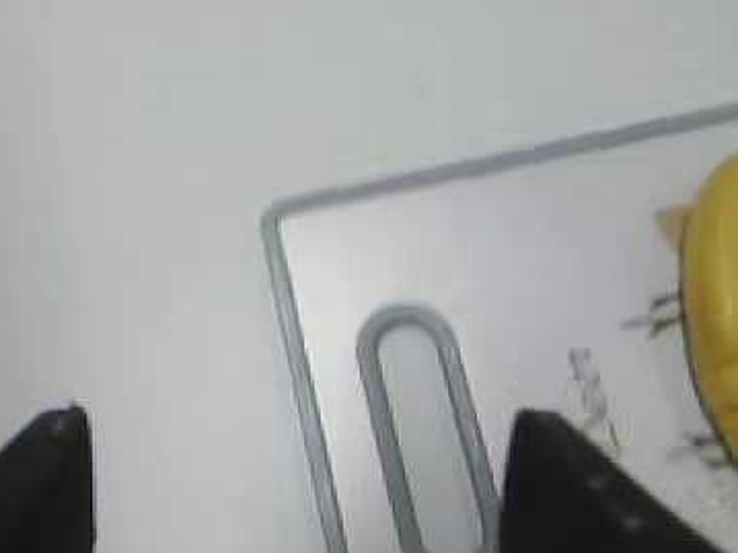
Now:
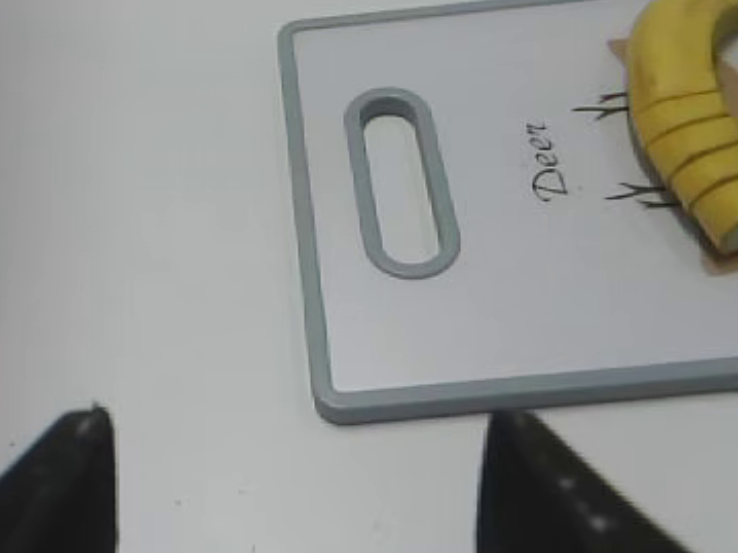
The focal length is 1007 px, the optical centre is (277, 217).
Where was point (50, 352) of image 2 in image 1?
out of view
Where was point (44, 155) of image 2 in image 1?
hidden
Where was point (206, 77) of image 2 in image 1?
[191, 288]
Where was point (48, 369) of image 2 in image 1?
out of view
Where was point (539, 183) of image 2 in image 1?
hidden
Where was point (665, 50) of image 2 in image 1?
[731, 287]
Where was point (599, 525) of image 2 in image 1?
on the gripper
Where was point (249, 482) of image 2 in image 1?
out of view
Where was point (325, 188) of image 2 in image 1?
[350, 461]
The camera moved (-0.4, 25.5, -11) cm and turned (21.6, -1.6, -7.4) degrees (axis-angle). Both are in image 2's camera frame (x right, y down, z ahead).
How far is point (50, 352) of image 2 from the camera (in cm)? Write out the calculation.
In image 1: out of view, so can't triangulate
Depth by eye: about 40.8 cm
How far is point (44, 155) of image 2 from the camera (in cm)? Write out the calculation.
In image 1: hidden, so can't triangulate
Depth by eye: about 48.0 cm
